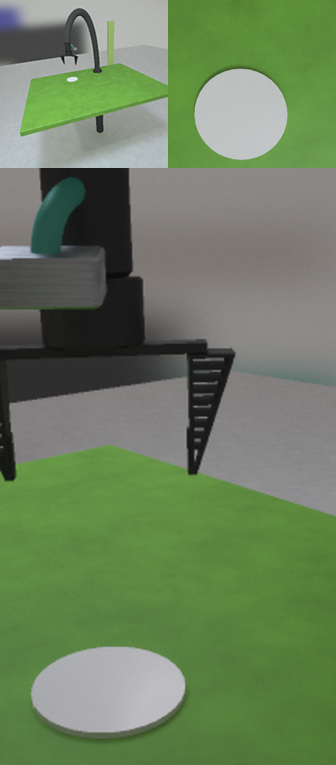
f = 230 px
distance from camera to the coaster at 241,114 (mm) = 244
the spot at pixel 329,135 distance from lens (mm) = 248
distance from the spot at pixel 253,13 to the coaster at 241,114 (mm) = 102
measured depth of the spot at pixel 291,127 (mm) = 248
the spot at pixel 304,161 z-depth (mm) = 251
